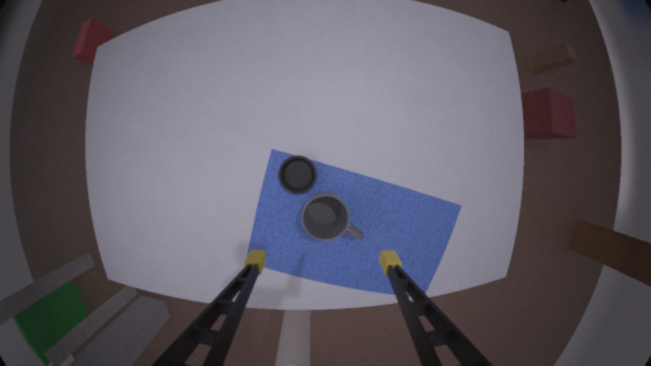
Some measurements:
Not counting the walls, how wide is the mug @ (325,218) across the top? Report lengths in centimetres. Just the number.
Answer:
6.6
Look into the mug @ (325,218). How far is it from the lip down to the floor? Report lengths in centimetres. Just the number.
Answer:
6.1
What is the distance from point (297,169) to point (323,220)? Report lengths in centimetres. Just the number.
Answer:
10.0
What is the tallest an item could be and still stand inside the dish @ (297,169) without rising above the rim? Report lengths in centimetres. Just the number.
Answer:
1.0
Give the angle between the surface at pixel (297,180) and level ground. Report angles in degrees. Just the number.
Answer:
0
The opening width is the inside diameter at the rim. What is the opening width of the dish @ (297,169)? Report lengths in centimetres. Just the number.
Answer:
5.6
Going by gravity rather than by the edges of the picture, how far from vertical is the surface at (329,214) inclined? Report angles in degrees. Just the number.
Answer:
90
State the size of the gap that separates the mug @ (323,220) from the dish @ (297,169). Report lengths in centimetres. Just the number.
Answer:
0.9
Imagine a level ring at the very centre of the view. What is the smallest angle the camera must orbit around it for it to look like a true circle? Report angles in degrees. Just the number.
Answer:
7
